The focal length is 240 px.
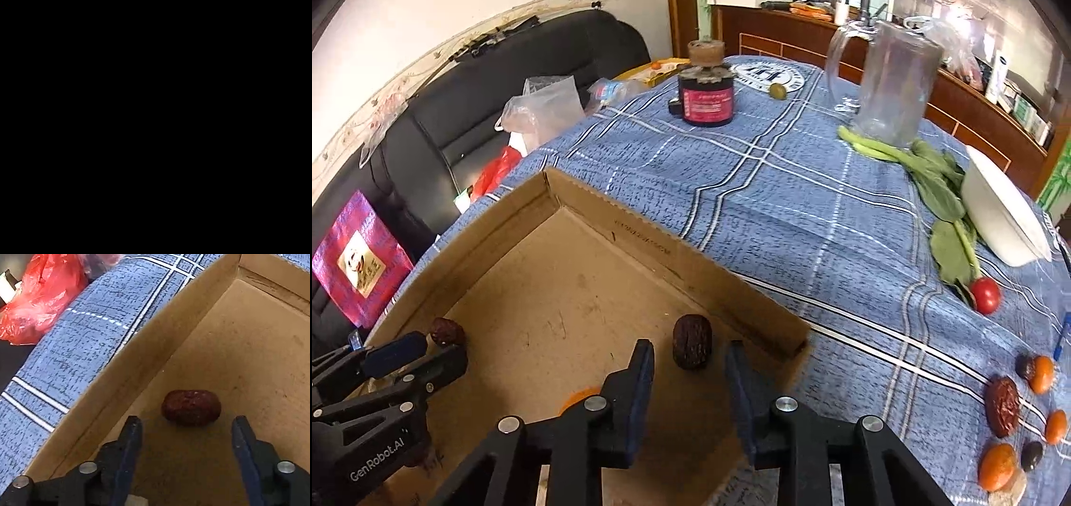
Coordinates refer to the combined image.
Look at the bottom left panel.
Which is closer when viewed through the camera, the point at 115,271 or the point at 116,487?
the point at 116,487

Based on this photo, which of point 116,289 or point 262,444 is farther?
point 116,289

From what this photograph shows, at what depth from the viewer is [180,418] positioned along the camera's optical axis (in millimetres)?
126

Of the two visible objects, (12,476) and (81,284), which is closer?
(12,476)

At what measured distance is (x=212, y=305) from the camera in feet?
0.567

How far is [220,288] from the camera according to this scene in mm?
171

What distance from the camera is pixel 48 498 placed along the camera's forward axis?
7.2 cm

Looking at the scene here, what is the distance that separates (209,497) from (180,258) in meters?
0.188

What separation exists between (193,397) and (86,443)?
6.4cm

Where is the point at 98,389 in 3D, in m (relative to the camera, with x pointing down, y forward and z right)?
(0.005, 0.115, -0.028)

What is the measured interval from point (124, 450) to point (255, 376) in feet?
0.329

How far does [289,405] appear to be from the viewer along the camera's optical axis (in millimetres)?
136

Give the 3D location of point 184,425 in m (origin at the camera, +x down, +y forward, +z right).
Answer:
(0.025, 0.129, 0.016)

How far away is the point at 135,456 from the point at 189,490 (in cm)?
4.3

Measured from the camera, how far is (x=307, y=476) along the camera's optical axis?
65mm

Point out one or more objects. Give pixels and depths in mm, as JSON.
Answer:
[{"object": "cardboard box", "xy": [127, 370], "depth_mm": 127}]

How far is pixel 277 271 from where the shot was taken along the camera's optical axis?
15.5 centimetres

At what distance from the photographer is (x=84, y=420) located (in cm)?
11.6
